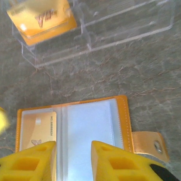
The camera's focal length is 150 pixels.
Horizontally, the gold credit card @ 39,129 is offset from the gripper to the left.
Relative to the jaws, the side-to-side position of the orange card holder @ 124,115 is 5.5cm right.
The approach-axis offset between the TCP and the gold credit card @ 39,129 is 9.3cm.
